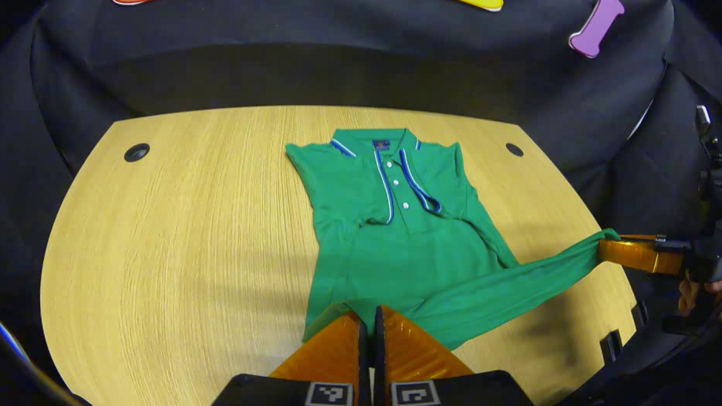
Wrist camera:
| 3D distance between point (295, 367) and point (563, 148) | 79.3 cm |
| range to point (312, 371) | 7.1 cm |
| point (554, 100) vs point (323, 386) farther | point (554, 100) |
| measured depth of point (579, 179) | 57.7 cm |
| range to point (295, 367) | 7.2 cm |
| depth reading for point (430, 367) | 7.2 cm |
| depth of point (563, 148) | 51.8 cm |
